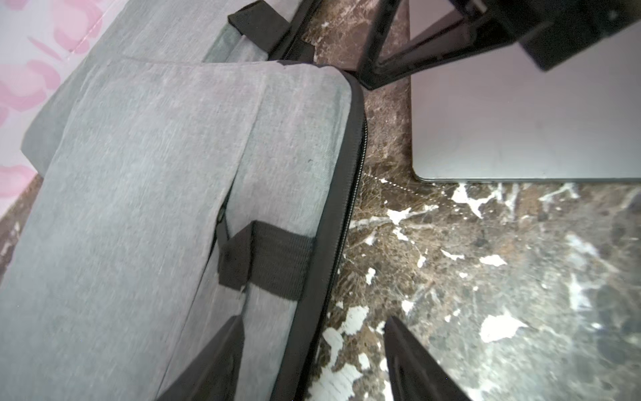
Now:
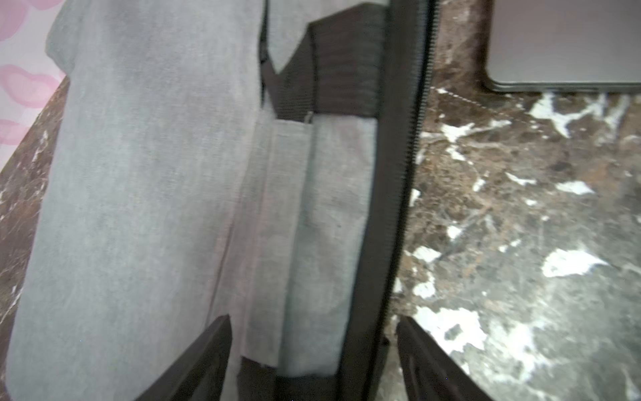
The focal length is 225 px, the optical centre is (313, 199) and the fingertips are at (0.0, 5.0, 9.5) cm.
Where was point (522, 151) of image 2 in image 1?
[450, 231]
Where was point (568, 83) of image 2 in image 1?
[473, 178]
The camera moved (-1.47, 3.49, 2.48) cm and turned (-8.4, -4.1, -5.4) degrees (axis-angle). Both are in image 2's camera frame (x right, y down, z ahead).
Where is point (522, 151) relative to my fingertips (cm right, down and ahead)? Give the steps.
Same point in image 1: (450, 231)
Lens distortion: small, but non-square pixels can throw off triangulation
Depth ~ 13.5 cm
Right of the camera ~ 12.6 cm
Down from the camera ~ -2.7 cm
From the fingertips = (right, down, depth) - fingertips = (12.6, -2.7, 13.5) - (0.0, 5.0, 9.5) = (12.6, -7.7, 4.0) cm
Between the fingers? no
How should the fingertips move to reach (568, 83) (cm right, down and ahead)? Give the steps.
Same point in image 1: (473, 178)
Lens distortion: small
With the camera's turn undone = (473, 178) rotated by (8.4, 4.1, 5.4) degrees = (505, 159)
Disparity in y = 159 - 83 = 76 px
Pixels from centre = 159 - 199 = -40 px
Depth = (focal length * move down - pixels from centre * move ahead) / disparity = (225 * 3.49 - (-40) * 2.48) / 76 = (785.25 - (-99.2)) / 76 = 884.45 / 76 = 11.6 cm
Right of the camera ~ 13.2 cm
Down from the camera ~ -5.7 cm
From the fingertips = (right, down, depth) - fingertips = (13.2, -5.7, 11.6) - (0.0, 5.0, 9.5) = (13.2, -10.7, 2.1) cm
Between the fingers? no
